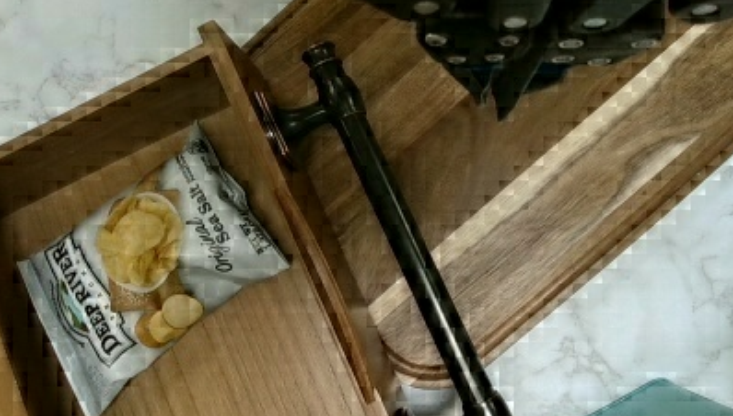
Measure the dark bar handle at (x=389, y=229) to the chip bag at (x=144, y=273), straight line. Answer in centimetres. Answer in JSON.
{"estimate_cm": 17.2}
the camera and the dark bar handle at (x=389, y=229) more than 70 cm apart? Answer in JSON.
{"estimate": false}
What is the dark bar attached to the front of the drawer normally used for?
It is normally used for pulling the drawer open and pushing it closed.
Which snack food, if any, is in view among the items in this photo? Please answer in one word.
Chips
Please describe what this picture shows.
The picture shows a bag of sea salt potato chips lying in an open wooden drawer with a dark bar handle, beside a wooden board on a white marble-patterned surface, with part of a black gripper at the top.
